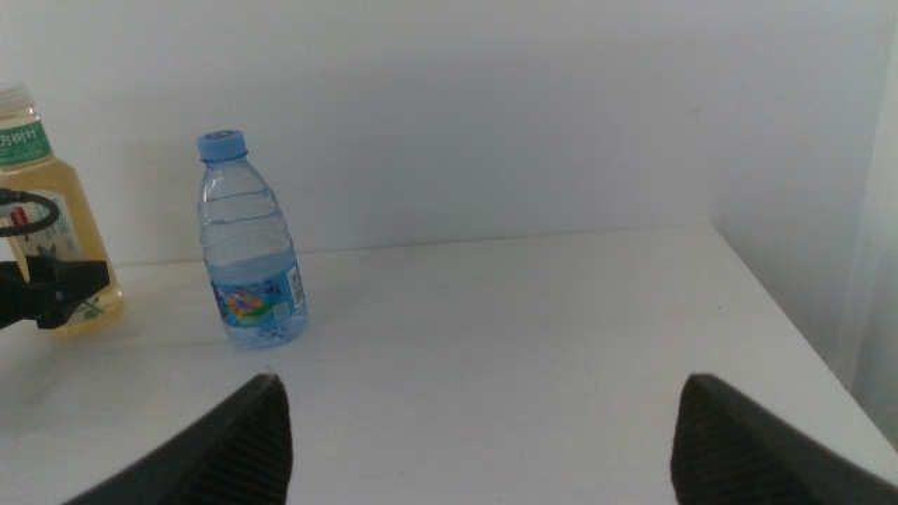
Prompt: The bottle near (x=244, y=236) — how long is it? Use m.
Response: I'd put the bottle near (x=244, y=236) at 0.168 meters.

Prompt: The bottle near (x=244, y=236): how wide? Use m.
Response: 0.063 meters or so.

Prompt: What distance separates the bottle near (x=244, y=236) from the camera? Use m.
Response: Estimated at 0.473 meters.

